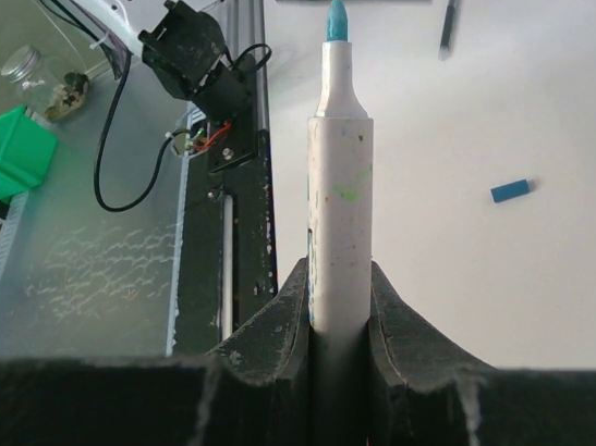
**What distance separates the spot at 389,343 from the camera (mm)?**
83 millimeters

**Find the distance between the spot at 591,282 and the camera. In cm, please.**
32 centimeters

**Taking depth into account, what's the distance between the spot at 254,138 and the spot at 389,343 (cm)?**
52 centimeters

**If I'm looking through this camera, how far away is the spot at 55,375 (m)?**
0.04 meters

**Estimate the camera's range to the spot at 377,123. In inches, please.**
20 inches

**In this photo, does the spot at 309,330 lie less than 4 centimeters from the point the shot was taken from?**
no

